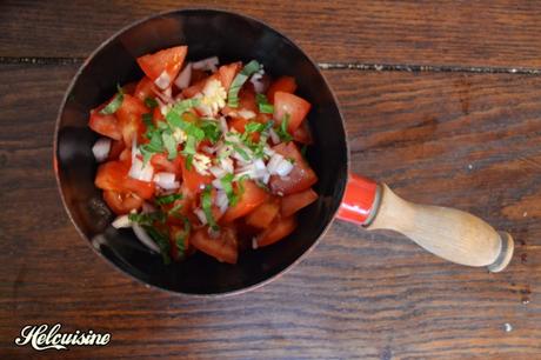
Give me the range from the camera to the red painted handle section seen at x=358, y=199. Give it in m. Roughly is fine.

0.60 metres

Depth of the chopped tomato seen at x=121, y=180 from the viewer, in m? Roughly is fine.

0.61 metres

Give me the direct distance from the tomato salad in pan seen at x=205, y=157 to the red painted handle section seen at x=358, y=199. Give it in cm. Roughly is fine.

10 centimetres

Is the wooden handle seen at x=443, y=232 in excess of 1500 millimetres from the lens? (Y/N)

N

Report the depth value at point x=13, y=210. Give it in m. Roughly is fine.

0.65 metres

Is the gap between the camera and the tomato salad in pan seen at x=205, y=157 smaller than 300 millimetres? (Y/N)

N

